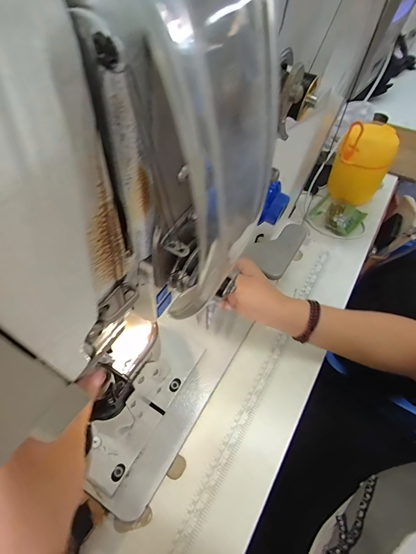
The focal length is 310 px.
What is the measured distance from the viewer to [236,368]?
43.1 centimetres

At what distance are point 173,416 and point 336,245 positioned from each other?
1.262ft

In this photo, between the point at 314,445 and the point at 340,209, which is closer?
the point at 314,445

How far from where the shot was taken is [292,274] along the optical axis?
20.39 inches

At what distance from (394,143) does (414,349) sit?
34.3 centimetres

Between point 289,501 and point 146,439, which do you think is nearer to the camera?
point 146,439

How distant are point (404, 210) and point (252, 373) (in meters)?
0.47

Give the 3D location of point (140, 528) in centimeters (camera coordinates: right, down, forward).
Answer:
(-7.3, 27.2, 33.6)

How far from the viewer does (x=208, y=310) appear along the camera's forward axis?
0.38 metres

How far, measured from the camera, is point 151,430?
381 mm

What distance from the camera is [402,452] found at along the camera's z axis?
481 mm

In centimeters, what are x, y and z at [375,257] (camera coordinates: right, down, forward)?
(31.1, -3.5, 57.4)

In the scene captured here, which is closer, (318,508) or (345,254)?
(318,508)

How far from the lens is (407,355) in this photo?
36.9 cm

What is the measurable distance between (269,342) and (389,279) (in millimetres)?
240

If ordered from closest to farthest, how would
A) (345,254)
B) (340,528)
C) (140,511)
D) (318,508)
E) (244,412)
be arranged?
(340,528)
(140,511)
(244,412)
(318,508)
(345,254)

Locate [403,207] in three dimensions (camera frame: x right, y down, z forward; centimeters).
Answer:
(39.2, -13.9, 62.3)

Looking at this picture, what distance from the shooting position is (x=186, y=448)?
0.38 meters

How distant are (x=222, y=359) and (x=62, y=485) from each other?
27.0 cm

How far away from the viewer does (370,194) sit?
55.9 cm

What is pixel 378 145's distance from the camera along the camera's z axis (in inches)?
20.18

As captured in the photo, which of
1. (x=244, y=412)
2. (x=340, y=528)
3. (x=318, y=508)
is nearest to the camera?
(x=340, y=528)

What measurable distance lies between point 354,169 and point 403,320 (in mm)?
277
